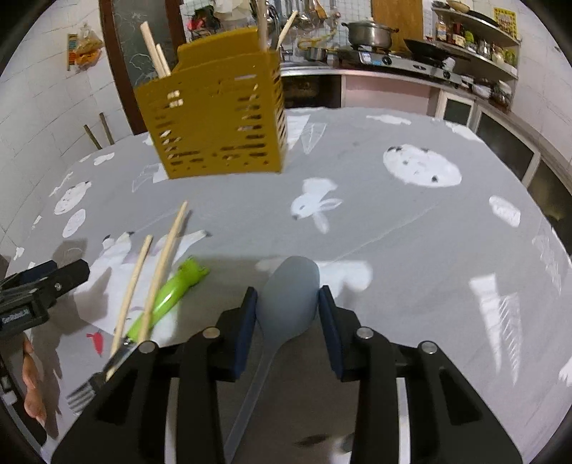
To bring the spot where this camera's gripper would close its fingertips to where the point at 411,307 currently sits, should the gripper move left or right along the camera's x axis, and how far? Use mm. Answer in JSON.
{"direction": "right", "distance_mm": 82}

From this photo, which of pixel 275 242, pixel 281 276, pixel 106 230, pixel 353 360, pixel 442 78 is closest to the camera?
pixel 353 360

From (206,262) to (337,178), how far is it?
148 mm

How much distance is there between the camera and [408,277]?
0.14 m

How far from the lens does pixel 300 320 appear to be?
0.10m

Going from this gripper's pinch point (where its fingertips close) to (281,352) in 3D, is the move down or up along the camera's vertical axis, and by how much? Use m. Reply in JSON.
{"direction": "down", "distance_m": 0.033}

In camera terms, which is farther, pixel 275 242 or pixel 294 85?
pixel 294 85

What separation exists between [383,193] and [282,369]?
0.17 metres

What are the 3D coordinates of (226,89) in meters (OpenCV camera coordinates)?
(-0.056, -0.133, 0.164)

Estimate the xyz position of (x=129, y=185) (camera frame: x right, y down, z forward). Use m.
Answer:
(-0.228, -0.071, 0.254)

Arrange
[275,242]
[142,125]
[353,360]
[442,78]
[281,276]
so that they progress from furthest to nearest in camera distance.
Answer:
1. [142,125]
2. [442,78]
3. [275,242]
4. [281,276]
5. [353,360]

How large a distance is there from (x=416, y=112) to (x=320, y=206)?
1.22 meters

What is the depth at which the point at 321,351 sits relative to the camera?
4.53 inches

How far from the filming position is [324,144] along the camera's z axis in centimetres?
25.9

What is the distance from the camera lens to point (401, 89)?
83.3cm

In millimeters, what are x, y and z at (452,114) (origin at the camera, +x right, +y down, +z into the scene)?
(962, -697, 866)

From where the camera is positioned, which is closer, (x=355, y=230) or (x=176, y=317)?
(x=176, y=317)

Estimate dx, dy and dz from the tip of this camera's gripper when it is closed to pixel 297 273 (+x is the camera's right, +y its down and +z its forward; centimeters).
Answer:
(0.5, -1.4, -0.6)

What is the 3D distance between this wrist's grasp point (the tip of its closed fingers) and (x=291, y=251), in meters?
0.04

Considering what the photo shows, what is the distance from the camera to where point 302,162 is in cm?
23.8

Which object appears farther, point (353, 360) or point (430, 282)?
point (430, 282)

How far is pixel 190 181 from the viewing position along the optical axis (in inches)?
9.42

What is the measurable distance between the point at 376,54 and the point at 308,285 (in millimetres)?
1152

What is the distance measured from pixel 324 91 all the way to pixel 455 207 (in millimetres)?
974

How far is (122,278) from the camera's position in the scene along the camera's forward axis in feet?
0.51

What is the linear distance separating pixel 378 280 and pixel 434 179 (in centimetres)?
15.5

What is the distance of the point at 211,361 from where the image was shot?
2.46 inches
